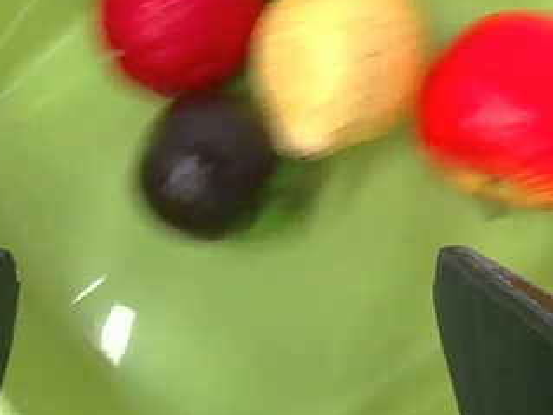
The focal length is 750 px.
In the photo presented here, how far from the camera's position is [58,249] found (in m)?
0.349

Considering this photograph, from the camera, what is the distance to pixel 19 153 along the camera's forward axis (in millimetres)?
363

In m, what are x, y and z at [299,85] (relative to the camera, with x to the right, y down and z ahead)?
(0.009, -0.049, 0.298)

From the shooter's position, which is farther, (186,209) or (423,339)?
(423,339)

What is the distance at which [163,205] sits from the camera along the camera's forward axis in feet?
0.984

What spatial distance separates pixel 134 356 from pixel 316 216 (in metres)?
0.104

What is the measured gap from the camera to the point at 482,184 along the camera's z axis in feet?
0.977

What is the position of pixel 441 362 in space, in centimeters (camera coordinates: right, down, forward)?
(6.8, 6.4, 32.0)

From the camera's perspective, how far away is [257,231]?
34.4cm

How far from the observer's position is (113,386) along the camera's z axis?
331 millimetres

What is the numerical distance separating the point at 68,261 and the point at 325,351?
12.5 cm

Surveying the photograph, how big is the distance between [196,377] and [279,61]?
141 millimetres

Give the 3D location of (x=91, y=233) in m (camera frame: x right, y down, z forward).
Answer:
(-0.088, 0.012, 0.350)

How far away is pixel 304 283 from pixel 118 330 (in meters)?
0.087

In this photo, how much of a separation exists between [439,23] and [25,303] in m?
0.235

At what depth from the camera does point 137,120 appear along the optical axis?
36.2 centimetres

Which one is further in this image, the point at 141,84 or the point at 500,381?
the point at 141,84

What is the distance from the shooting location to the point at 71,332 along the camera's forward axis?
33.8 cm

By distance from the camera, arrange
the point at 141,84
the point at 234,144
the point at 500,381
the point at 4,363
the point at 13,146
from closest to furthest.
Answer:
the point at 500,381, the point at 4,363, the point at 234,144, the point at 141,84, the point at 13,146

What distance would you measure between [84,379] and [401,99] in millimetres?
181

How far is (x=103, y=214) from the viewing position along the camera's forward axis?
35.2cm

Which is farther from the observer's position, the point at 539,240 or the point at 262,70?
the point at 539,240

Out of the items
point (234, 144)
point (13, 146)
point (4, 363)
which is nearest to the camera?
point (4, 363)
